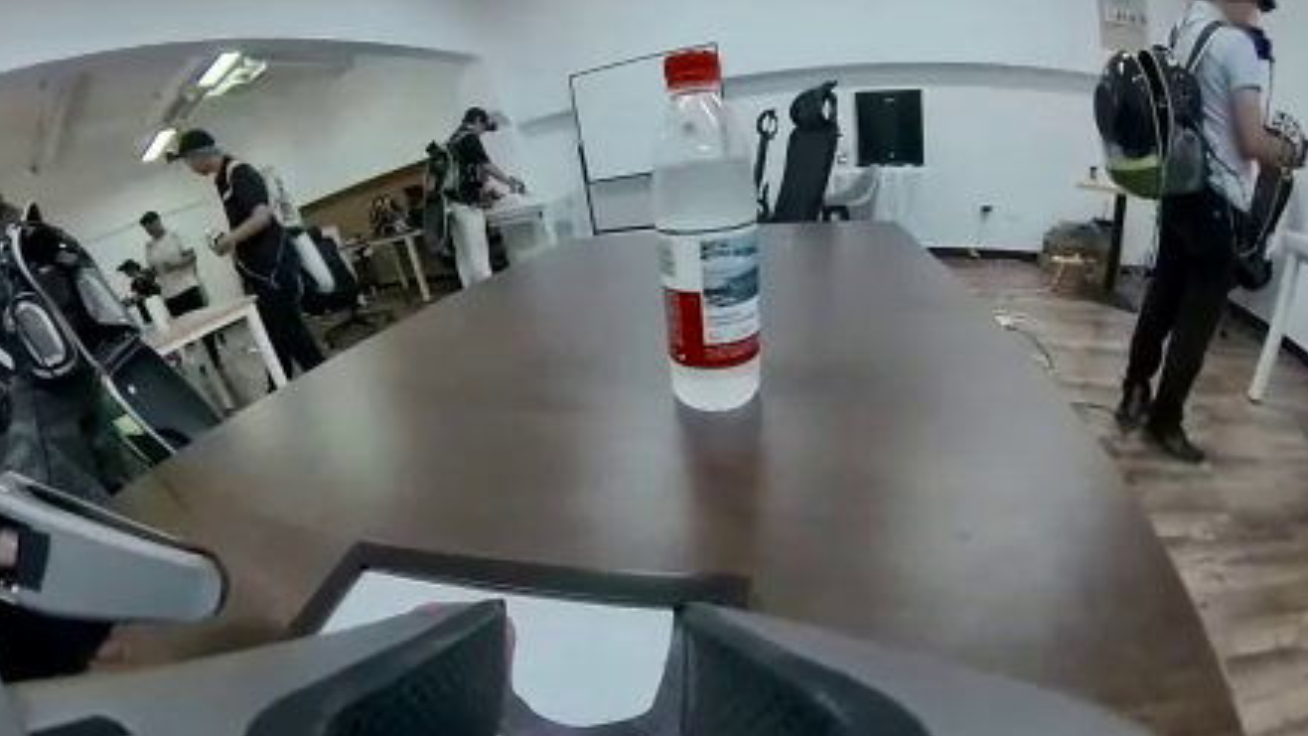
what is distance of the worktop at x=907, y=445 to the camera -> 23.8 cm.
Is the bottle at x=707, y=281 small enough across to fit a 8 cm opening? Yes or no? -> Yes.
